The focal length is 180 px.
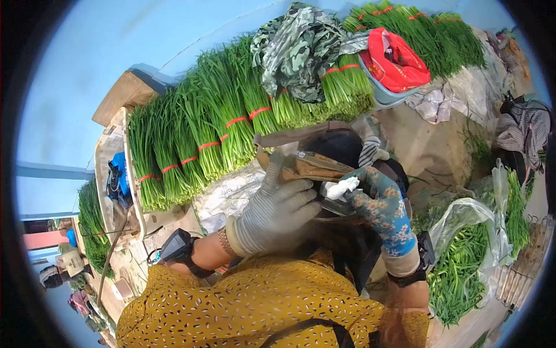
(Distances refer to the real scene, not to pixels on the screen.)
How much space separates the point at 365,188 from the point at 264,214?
0.14 metres

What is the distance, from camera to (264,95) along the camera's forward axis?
22.19 inches

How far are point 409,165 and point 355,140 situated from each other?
2.044 feet

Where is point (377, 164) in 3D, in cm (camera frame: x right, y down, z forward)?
(18.9, -2.1, 35.0)

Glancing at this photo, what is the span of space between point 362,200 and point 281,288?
0.15 metres

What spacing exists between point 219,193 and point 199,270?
60.0 cm

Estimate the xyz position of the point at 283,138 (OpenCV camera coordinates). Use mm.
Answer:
(-12, -68, 337)

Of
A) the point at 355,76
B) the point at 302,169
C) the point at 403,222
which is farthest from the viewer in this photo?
the point at 355,76

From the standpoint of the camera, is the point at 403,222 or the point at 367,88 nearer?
the point at 403,222

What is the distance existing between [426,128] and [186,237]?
112.3cm

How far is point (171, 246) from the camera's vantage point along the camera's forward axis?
228 mm

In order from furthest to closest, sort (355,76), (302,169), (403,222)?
(355,76)
(302,169)
(403,222)

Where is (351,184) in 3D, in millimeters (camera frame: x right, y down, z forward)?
(80, 14, 223)

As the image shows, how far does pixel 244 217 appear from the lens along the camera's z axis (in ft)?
0.85

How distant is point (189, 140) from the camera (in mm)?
646

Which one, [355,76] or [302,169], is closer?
[302,169]

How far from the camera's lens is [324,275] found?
24.8cm

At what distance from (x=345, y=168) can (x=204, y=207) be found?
30.75 inches

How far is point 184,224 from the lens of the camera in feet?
2.78

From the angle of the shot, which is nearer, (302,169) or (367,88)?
(302,169)

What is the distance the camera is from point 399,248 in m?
0.20

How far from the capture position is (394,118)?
2.542 feet

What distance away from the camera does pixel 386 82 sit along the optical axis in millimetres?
503
